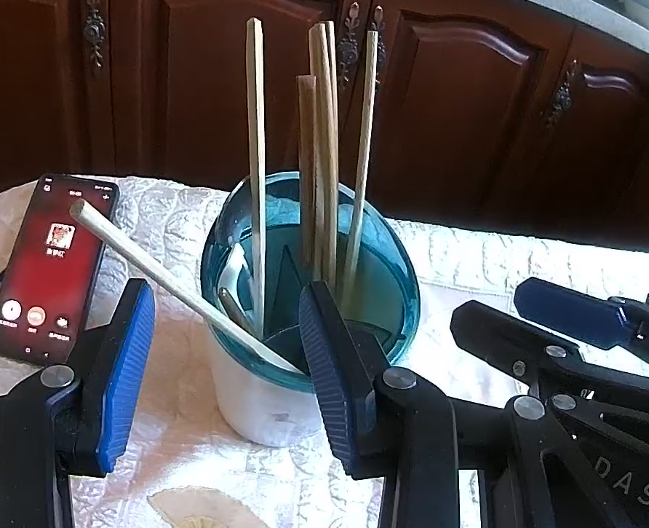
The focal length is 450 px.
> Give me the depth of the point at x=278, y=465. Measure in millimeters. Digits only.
280
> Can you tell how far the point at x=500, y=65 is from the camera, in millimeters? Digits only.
690
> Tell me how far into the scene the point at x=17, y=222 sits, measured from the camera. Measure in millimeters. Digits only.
324
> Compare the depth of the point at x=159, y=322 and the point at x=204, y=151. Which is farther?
point at x=204, y=151
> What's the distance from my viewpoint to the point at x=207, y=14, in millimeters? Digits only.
570
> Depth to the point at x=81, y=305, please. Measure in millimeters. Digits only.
294
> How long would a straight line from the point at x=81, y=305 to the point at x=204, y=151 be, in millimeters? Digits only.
502
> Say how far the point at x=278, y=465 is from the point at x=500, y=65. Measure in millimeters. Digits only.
707
